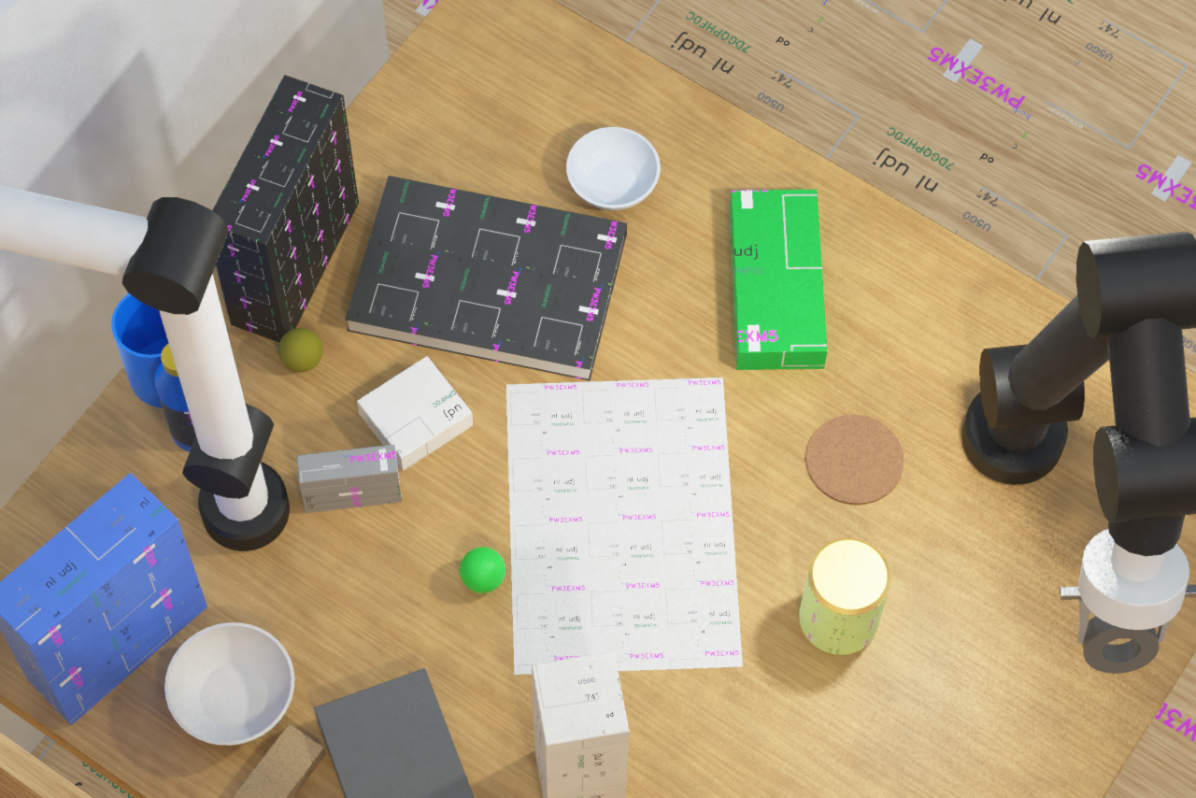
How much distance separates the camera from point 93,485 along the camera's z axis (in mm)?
2514

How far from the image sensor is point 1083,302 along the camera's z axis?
2044 millimetres

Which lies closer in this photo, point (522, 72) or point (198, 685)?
point (198, 685)

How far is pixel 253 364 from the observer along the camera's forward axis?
101.23 inches

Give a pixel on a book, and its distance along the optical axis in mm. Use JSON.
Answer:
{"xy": [487, 277], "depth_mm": 2587}

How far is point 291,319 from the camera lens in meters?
2.561

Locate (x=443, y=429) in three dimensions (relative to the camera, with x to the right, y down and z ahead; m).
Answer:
(-0.146, 0.029, 2.510)

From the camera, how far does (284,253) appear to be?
2465 mm

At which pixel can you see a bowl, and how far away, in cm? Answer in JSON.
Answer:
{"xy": [229, 684], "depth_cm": 242.4}

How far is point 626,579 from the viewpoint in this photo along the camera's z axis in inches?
97.50

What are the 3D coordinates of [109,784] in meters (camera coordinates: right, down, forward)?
(-0.612, 0.483, 3.324)

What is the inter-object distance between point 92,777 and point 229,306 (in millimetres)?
999

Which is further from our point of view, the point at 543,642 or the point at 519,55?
the point at 519,55

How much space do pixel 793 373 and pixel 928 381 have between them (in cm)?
13.1

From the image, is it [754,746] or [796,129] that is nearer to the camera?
[754,746]

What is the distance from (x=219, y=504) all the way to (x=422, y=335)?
0.267 meters

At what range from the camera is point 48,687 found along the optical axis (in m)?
2.335

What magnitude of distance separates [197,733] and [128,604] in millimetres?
144

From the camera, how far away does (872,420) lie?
2546mm
